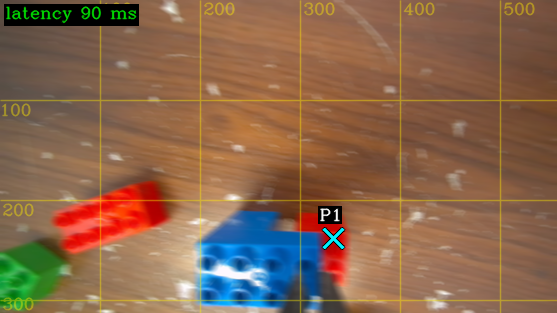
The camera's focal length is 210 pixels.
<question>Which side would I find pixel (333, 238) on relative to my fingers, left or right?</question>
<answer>right</answer>
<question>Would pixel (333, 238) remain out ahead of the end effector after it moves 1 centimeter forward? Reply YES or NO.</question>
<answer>YES</answer>
